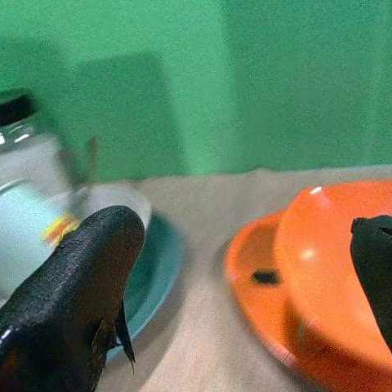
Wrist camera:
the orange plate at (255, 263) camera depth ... 28.9 centimetres
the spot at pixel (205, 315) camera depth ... 27.3 centimetres
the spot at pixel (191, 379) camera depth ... 23.3 centimetres
